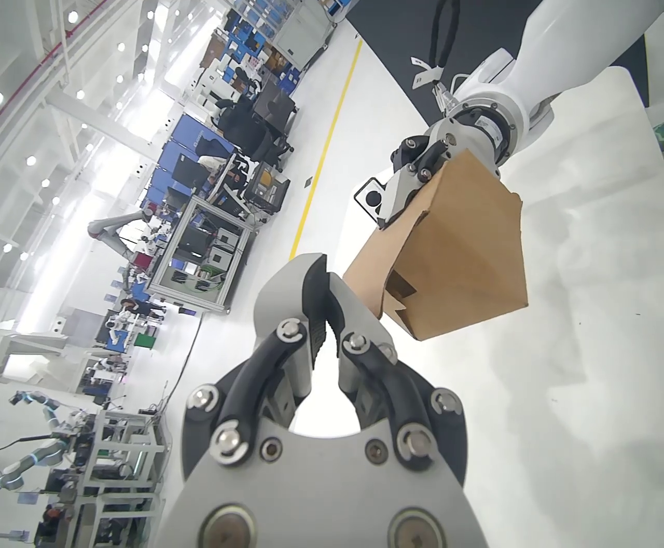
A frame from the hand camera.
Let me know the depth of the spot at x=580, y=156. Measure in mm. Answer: Around 327 mm
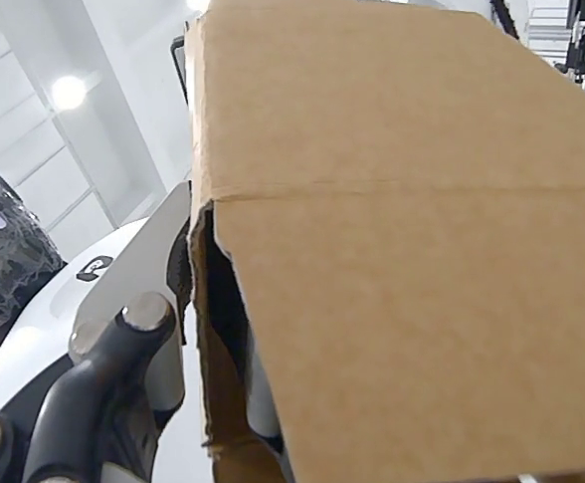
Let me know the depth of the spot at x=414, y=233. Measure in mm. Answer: Around 86 mm
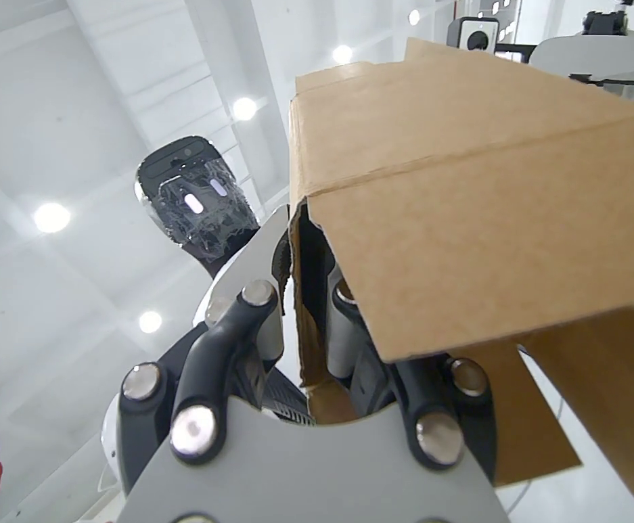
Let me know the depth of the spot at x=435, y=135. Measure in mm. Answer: Around 101 mm
